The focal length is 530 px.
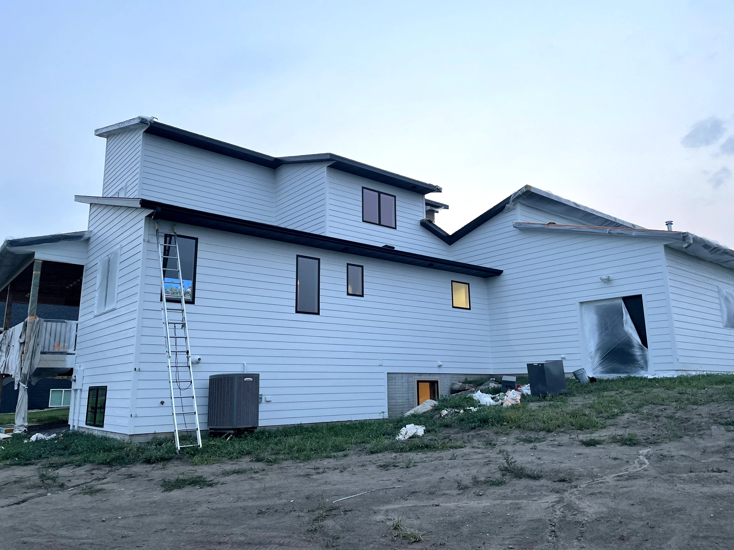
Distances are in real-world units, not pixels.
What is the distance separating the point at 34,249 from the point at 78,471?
24.0ft

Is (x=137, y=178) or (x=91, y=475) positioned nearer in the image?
(x=91, y=475)

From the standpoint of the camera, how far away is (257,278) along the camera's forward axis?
13.5 m

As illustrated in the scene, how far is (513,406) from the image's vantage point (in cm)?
1220

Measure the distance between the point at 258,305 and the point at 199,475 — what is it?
218 inches

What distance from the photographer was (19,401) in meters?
14.8

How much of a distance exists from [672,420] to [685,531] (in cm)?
532

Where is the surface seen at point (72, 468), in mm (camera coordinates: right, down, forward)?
(-5270, 3473, 9578)

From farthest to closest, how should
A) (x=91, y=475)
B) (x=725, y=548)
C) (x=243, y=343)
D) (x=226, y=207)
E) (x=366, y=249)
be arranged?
(x=226, y=207)
(x=366, y=249)
(x=243, y=343)
(x=91, y=475)
(x=725, y=548)

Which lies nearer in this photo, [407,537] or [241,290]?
[407,537]

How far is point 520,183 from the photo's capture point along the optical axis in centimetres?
1919

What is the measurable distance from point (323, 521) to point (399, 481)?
6.14 ft

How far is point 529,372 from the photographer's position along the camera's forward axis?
13.9m

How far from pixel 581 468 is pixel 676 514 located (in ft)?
6.68

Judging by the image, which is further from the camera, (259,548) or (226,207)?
(226,207)

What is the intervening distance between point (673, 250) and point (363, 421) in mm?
10316

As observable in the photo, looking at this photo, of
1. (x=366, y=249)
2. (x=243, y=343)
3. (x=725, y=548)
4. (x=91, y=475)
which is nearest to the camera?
(x=725, y=548)

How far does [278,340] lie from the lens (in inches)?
534

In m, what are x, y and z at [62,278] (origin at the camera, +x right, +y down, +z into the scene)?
(-9.79, 0.10, 17.19)

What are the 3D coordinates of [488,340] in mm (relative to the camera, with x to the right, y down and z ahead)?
(4384, 2374, 19281)

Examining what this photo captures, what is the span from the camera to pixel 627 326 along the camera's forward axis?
15.7 metres

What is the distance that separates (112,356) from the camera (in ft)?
41.2

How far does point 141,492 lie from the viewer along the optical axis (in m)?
7.54
